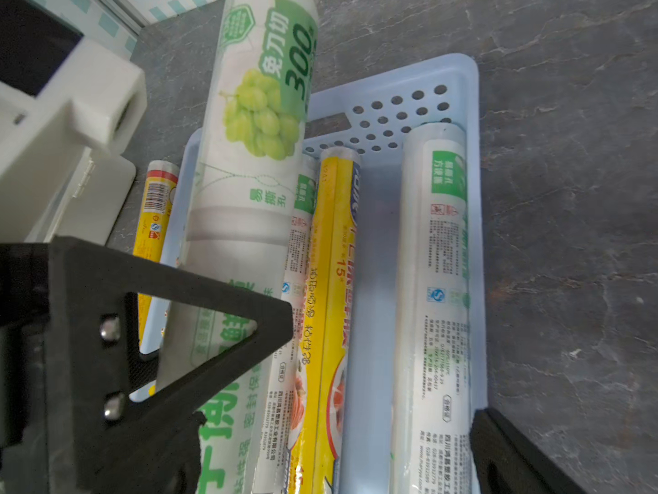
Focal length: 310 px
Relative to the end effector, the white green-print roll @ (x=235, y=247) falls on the left.
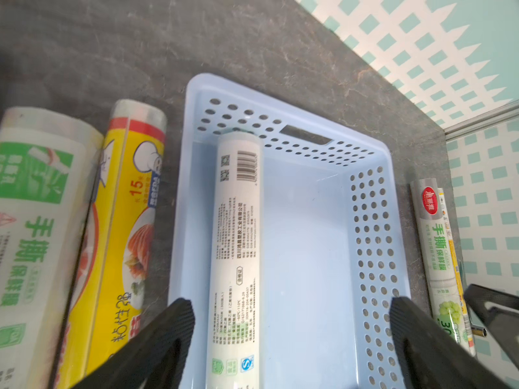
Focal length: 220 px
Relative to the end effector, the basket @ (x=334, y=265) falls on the right.
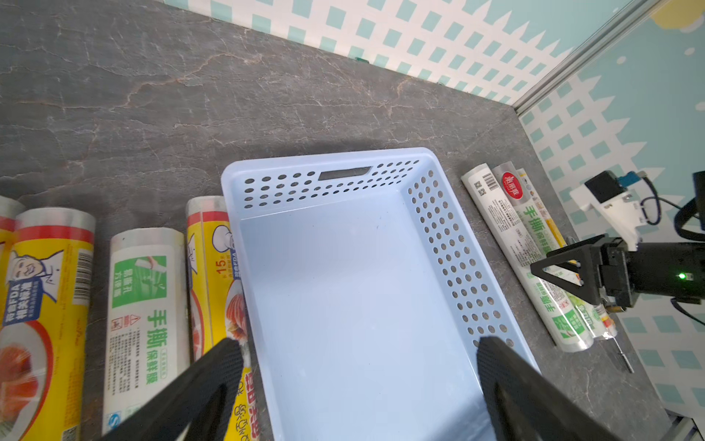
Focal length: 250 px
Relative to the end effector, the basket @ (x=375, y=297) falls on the right.
